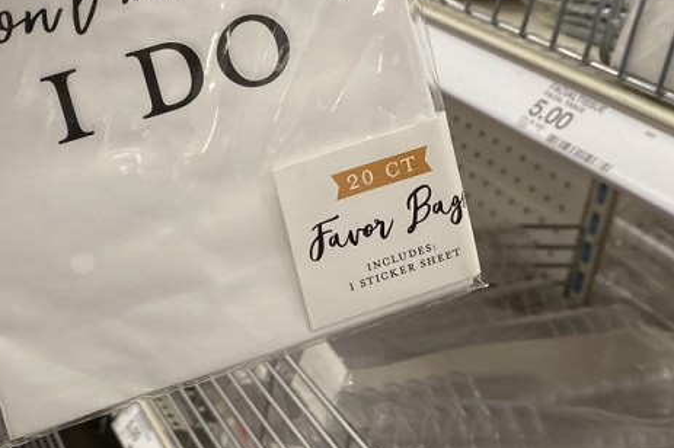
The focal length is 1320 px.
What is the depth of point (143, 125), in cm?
30.8
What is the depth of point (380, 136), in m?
0.32
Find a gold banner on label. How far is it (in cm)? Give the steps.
Location: (382, 172)
Edge pixels: (337, 186), (427, 157)
Span in pixels = √((427 − 337)² + (186 − 157)²) = 95 px
Physical span ≈ 2.3 cm
Depth = focal length × physical span / span in pixels = 1320 × 2.3 / 95 = 32.0 cm
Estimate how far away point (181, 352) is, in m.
0.31
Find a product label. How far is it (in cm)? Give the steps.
Location: (377, 223)
Edge pixels: (300, 284), (454, 162)
Span in pixels = √((454 − 300)² + (284 − 162)²) = 196 px
Physical span ≈ 4.7 cm
Depth = focal length × physical span / span in pixels = 1320 × 4.7 / 196 = 31.7 cm
